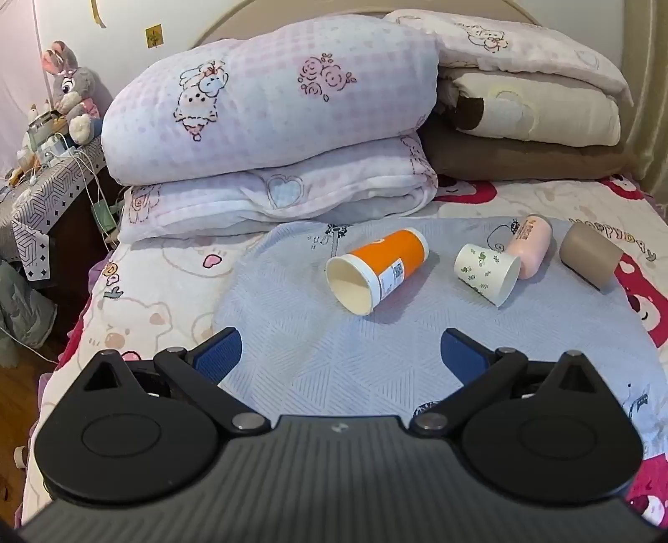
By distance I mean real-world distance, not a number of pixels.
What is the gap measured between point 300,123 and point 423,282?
307 millimetres

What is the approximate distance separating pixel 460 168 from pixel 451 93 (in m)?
0.17

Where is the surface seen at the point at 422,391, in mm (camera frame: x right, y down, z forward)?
(99, 157, 327)

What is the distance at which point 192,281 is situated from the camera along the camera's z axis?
513mm

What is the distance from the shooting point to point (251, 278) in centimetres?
48.8

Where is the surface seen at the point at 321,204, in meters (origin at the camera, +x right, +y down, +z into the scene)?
(-0.028, -0.090, 0.544)

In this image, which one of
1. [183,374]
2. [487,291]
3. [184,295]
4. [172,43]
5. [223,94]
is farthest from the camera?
[172,43]

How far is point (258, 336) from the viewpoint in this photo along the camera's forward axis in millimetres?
409

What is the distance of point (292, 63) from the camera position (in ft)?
1.33

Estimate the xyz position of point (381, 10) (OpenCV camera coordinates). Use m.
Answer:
(0.134, -0.739, 0.711)

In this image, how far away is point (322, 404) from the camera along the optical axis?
326 mm

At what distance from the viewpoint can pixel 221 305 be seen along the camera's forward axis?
1.486ft

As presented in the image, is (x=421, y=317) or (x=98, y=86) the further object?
(x=98, y=86)

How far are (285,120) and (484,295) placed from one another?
15.46 inches

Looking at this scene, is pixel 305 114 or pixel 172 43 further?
pixel 172 43

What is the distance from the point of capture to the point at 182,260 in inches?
21.89

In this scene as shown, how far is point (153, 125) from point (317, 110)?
0.28m

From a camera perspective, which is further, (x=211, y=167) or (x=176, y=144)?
(x=211, y=167)

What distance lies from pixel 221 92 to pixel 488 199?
56.4 cm

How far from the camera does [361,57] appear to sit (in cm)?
40.2

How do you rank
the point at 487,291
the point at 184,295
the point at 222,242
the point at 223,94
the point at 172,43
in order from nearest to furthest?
the point at 487,291, the point at 223,94, the point at 184,295, the point at 222,242, the point at 172,43

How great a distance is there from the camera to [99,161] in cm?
93.9

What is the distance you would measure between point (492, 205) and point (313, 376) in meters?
0.50
